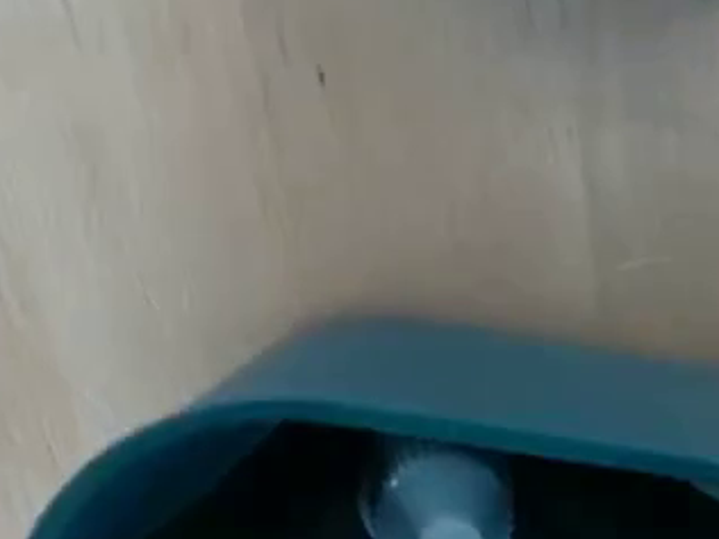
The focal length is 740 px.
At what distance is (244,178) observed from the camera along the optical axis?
12.2 cm

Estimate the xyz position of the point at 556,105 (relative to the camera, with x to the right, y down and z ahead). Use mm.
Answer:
(31, -25, 115)

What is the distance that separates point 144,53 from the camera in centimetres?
11.9

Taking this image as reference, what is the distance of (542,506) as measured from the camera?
0.077m

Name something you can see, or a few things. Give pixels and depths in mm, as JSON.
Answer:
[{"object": "small white-capped dropper bottle", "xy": [433, 517], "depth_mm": 74}]

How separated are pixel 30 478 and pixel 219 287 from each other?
0.054 meters

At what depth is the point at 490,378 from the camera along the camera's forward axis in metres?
0.082

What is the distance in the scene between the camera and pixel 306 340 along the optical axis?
109mm

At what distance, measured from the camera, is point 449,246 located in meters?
0.121

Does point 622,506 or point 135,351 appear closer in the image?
point 622,506

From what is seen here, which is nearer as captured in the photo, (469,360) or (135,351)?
(469,360)

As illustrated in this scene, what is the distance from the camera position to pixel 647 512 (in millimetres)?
65

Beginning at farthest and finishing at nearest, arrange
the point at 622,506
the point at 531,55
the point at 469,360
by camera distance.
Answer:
the point at 531,55 → the point at 469,360 → the point at 622,506

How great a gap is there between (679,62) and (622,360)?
0.046m

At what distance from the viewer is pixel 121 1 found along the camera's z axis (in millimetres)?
117

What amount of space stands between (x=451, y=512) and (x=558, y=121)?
6.6 cm

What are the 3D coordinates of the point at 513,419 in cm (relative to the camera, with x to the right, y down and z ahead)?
(1.4, 1.4, 6.7)
